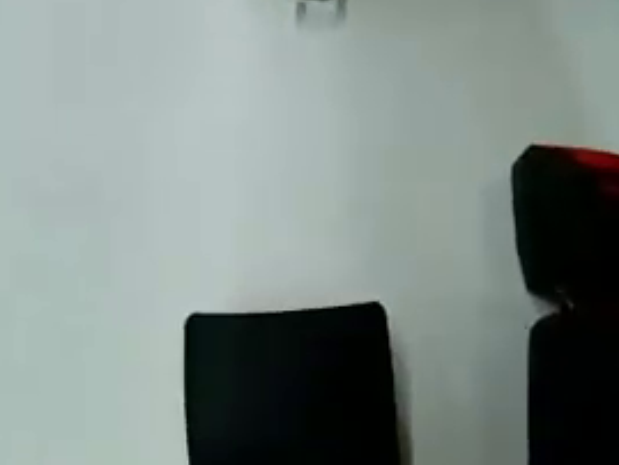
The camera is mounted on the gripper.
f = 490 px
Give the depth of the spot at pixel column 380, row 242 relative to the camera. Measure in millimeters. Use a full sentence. From the viewpoint of this photo, the spot at pixel column 380, row 242 is 154 mm away.
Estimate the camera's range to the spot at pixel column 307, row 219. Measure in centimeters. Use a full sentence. The spot at pixel column 307, row 219 sits 15.7 cm from the camera.
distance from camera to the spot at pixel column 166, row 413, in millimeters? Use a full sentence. From the viewpoint of this photo, the spot at pixel column 166, row 413 is 134 mm away.
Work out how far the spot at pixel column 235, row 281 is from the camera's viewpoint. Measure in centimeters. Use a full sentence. The camera sees the spot at pixel column 235, row 281 at a depth of 15.0 cm.
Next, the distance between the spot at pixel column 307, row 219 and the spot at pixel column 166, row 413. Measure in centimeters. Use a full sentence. The segment joining the spot at pixel column 307, row 219 and the spot at pixel column 166, row 413 has a length of 7.5 cm.
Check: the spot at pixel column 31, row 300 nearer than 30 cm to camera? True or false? true
